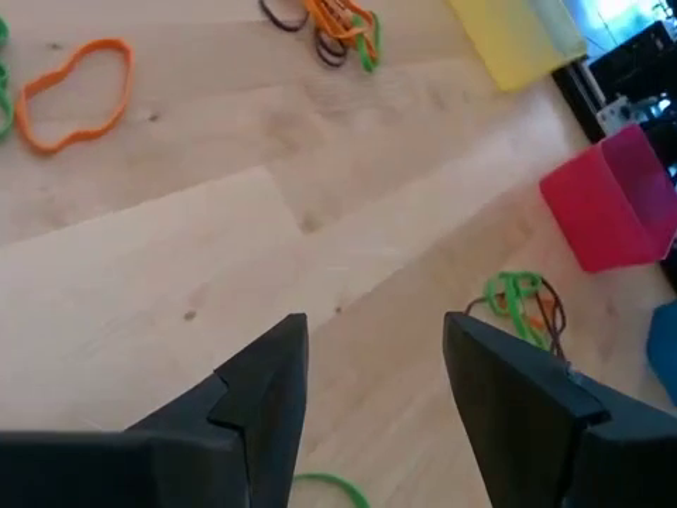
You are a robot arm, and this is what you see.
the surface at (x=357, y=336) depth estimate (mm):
258
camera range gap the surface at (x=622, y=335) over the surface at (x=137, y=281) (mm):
281
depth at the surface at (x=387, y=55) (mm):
382
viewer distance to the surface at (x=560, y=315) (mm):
400
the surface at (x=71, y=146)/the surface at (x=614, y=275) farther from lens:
surface at (x=614, y=275)
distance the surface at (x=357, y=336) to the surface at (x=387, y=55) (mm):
247
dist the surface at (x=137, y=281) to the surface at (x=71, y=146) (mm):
67
